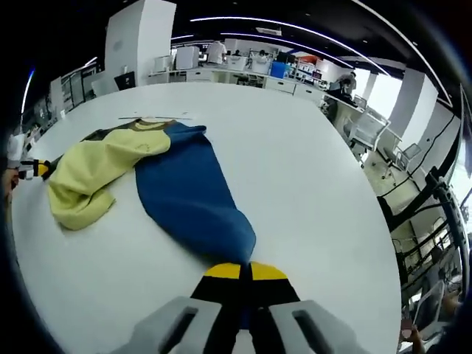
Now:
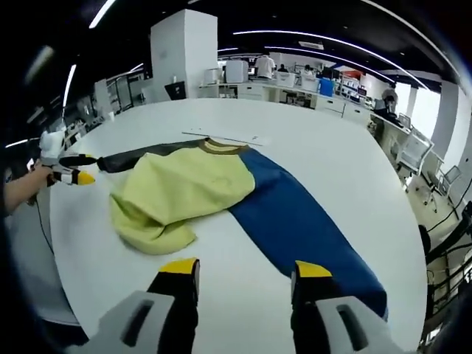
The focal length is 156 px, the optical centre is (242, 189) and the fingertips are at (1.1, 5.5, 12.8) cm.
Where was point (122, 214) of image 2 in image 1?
[57, 199]
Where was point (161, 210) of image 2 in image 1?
[85, 182]
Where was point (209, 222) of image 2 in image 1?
[124, 183]
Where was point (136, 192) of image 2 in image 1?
[65, 173]
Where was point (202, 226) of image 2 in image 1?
[120, 188]
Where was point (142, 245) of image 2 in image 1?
[72, 220]
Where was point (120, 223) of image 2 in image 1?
[56, 207]
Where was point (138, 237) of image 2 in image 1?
[68, 214]
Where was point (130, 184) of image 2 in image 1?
[62, 168]
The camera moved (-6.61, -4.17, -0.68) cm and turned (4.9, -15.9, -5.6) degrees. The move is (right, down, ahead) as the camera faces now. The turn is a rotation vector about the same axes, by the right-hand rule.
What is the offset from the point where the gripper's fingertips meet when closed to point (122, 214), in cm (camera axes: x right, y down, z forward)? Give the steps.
Same point in image 1: (57, 199)
Lens distortion: too large to triangulate
Estimated depth ≈ 18.7 cm
Right of the camera ≈ -18.7 cm
Down from the camera ≈ 3.9 cm
Offset = (right, down, depth) - fingertips = (-18.7, 3.9, 18.7) - (1.1, 5.5, 12.8) = (-19.8, -1.6, 5.9) cm
Would the fingertips close on that exact spot? no
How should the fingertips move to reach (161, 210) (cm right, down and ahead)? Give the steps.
Same point in image 1: (85, 182)
Lens distortion: too large to triangulate
Estimated depth ≈ 20.2 cm
Right of the camera ≈ -11.8 cm
Down from the camera ≈ 3.0 cm
Offset = (right, down, depth) - fingertips = (-11.8, 3.0, 20.2) - (1.1, 5.5, 12.8) = (-12.9, -2.5, 7.4) cm
Would the fingertips close on that exact spot? no
